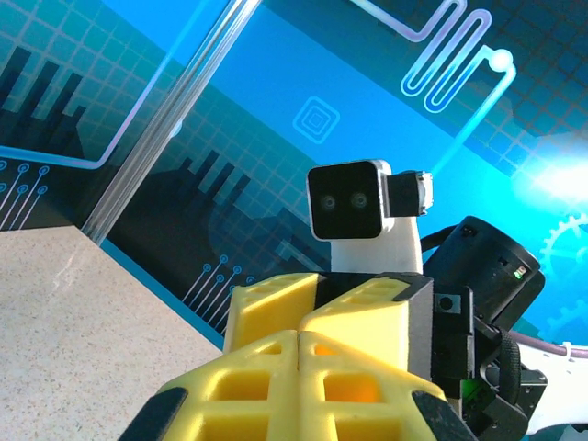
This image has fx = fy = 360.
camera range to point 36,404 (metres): 0.392
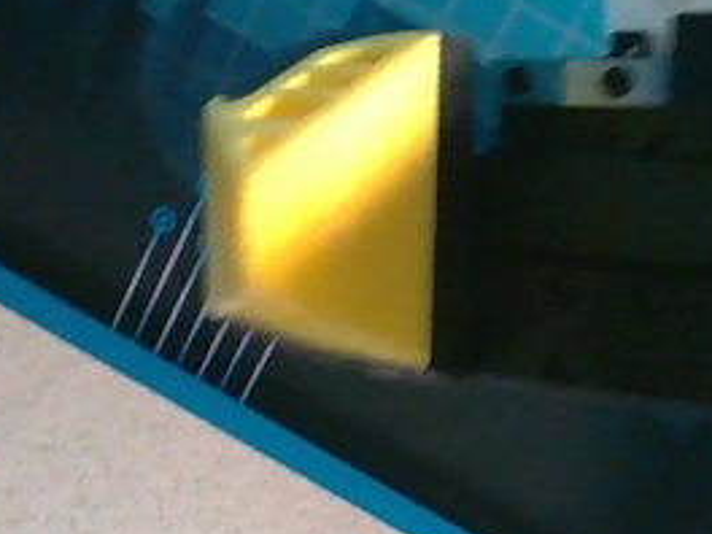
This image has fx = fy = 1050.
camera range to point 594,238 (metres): 0.189
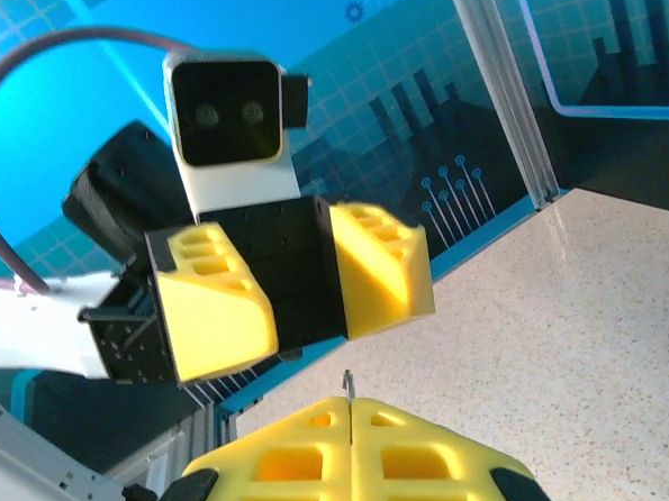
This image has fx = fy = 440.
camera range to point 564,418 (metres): 0.436
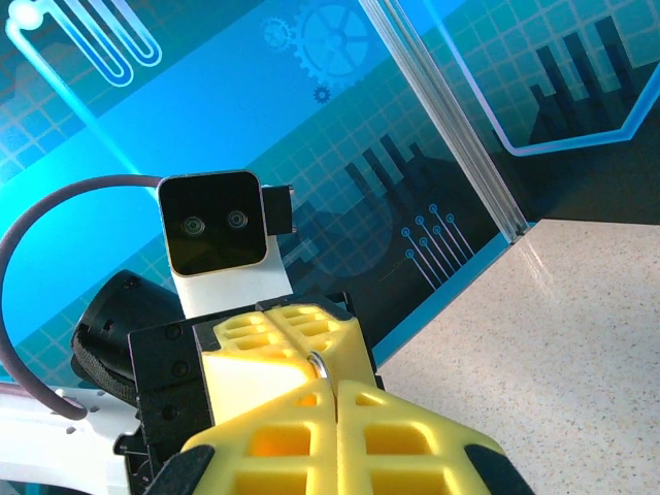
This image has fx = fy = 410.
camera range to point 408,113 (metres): 0.754
